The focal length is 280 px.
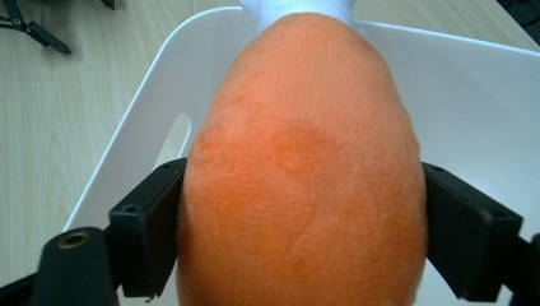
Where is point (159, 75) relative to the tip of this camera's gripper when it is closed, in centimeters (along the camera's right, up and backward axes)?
(-6.5, 4.8, -3.0)

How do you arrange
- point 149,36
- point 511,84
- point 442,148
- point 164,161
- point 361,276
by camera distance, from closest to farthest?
point 361,276 < point 511,84 < point 442,148 < point 164,161 < point 149,36

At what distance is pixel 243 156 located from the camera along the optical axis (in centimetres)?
6.3

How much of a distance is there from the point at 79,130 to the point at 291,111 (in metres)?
0.317

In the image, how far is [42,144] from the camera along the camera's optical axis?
29.6 cm

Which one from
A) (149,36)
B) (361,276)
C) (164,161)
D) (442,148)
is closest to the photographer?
(361,276)

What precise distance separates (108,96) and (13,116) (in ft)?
0.357

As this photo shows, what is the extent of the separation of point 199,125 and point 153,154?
0.047m

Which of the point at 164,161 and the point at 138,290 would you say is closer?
the point at 138,290

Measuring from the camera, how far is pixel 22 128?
0.304 metres

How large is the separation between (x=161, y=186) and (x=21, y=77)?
1.256ft

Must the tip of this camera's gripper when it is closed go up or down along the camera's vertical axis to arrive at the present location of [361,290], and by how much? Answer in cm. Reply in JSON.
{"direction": "down", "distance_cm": 2.2}

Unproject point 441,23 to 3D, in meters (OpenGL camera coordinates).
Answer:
(0.202, 0.152, -0.320)

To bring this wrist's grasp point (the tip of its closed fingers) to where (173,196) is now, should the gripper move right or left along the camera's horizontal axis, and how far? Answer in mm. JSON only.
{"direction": "left", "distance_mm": 35}

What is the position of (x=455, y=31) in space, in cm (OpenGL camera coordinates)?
(21.5, 14.1, -31.6)

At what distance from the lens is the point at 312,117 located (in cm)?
6.4

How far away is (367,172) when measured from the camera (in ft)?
0.209

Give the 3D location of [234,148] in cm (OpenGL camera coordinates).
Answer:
(-0.8, 0.1, -6.5)

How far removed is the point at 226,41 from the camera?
159 millimetres

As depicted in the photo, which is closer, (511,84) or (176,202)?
(176,202)

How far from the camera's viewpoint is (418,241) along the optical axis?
71 mm

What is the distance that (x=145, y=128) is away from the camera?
0.142m

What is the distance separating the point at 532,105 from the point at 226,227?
7.34 inches

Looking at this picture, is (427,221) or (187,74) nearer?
(427,221)

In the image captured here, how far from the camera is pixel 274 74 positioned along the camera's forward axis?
69mm

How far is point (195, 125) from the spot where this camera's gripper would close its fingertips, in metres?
0.097

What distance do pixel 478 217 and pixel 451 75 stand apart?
123 mm
